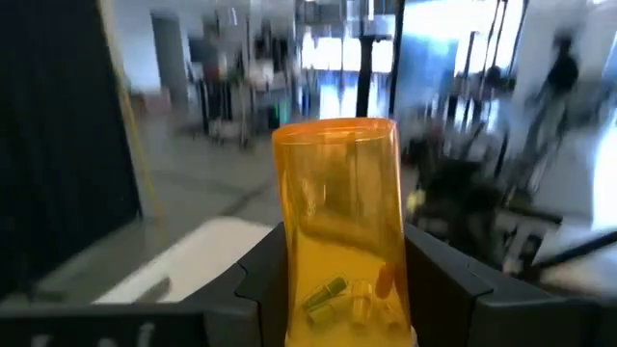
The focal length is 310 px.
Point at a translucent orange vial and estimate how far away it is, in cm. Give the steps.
Position in the image: (343, 231)
Endpoints: (286, 237), (402, 230)
Span in pixels = sqrt((402 - 286)^2 + (237 - 230)^2) = 116 px
Real span ≈ 3.3 cm
Distance = focal length * real span / span in pixels = 310 * 3.3 / 116 = 8.8 cm
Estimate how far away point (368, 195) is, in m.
0.08
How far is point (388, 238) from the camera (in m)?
0.08
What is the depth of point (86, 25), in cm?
172.6
